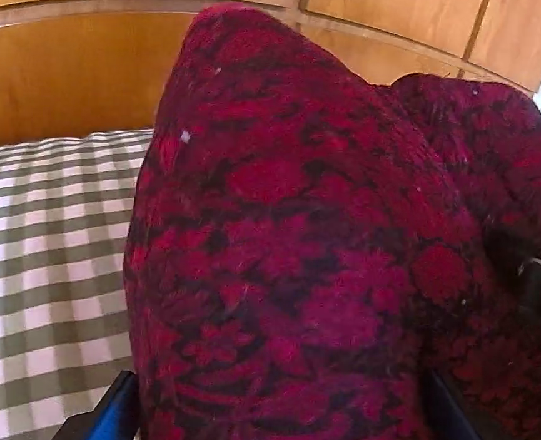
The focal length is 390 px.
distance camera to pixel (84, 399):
14.6 centimeters
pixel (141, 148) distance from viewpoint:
35.9 centimeters
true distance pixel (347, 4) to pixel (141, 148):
34.3 centimeters
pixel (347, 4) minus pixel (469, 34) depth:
-13.2 centimeters
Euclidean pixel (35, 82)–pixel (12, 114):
4.5 centimeters
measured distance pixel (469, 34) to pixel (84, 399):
78.0 centimeters
